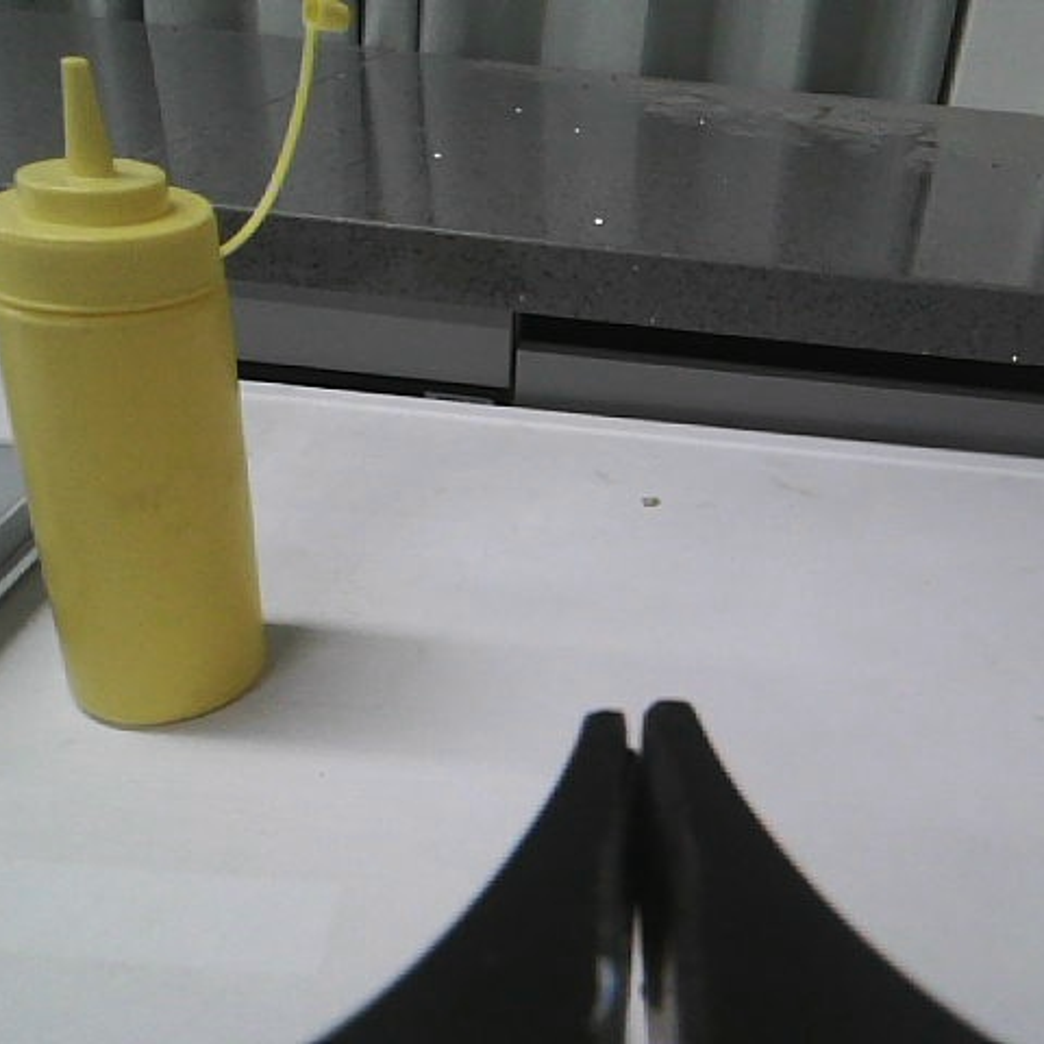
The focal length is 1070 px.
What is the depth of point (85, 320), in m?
0.283
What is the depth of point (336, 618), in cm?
41.5
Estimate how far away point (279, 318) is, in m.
0.585
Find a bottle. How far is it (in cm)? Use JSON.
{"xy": [109, 316], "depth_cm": 28.4}
